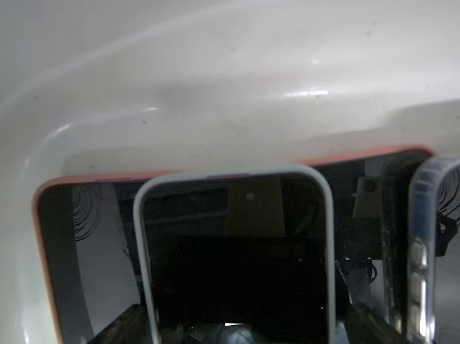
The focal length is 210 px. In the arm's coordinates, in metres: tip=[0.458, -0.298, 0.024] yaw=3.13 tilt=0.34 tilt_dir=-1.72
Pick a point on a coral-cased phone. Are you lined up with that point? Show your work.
Coral-cased phone: pixel (55, 263)
Going straight down, the gripper lands at: (246, 312)
Offset right in the image ≈ -0.081 m
Offset up in the image ≈ 0.023 m
Image right, in the arm's axes = (cos(yaw), sin(yaw)) = (cos(3.13), sin(3.13)) = (-1.000, 0.012)
Image up, in the arm's axes = (-sin(yaw), cos(yaw)) = (-0.012, -1.000)
Move = offset right × image right + offset up × image up = -0.081 × (-1.000, 0.012) + 0.023 × (-0.012, -1.000) = (0.081, -0.024) m
Target = tip + move = (0.458, -0.298) + (0.081, -0.024) = (0.539, -0.322) m
Length of the move = √(0.081² + (-0.024)²) = 0.084 m
Lined up (within 0.02 m)? 0.084 ≥ 0.02, so no
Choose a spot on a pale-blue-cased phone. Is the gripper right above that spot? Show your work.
Pale-blue-cased phone: pixel (237, 263)
Going straight down, the gripper lands at: (246, 312)
Offset right in the image ≈ -0.003 m
Offset up in the image ≈ 0.027 m
Image right, in the arm's axes = (cos(yaw), sin(yaw)) = (cos(3.13), sin(3.13)) = (-1.000, 0.012)
Image up, in the arm's axes = (-sin(yaw), cos(yaw)) = (-0.012, -1.000)
Move = offset right × image right + offset up × image up = -0.003 × (-1.000, 0.012) + 0.027 × (-0.012, -1.000) = (0.003, -0.027) m
Target = tip + move = (0.458, -0.298) + (0.003, -0.027) = (0.461, -0.325) m
Length of the move = √(0.003² + (-0.027)²) = 0.027 m
Lined up (within 0.02 m)? 0.027 ≥ 0.02, so no
